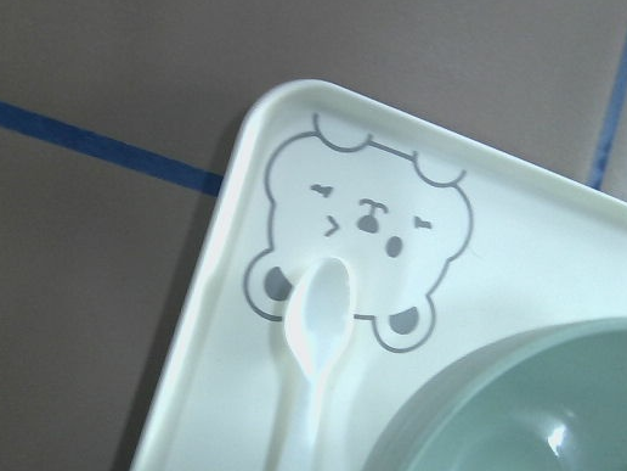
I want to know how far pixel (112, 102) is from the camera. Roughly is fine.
Approx. 25 centimetres

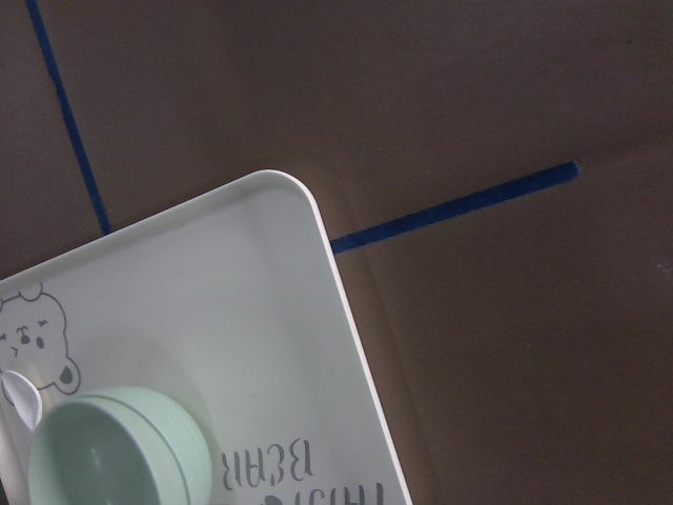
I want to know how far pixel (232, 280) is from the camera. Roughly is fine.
Approx. 34 centimetres

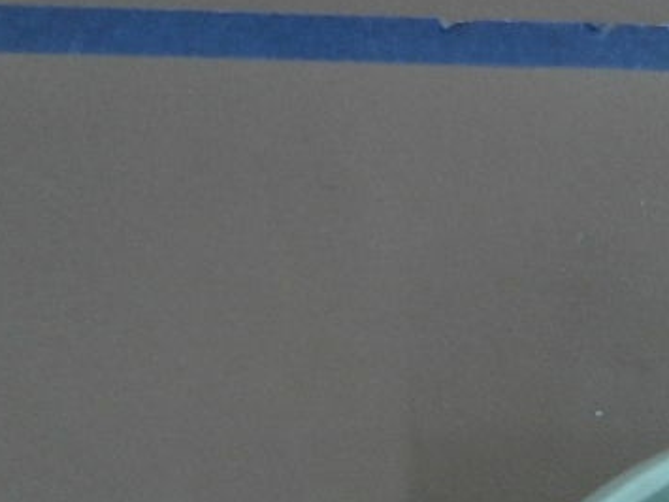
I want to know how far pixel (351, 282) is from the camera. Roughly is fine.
Approx. 18 centimetres

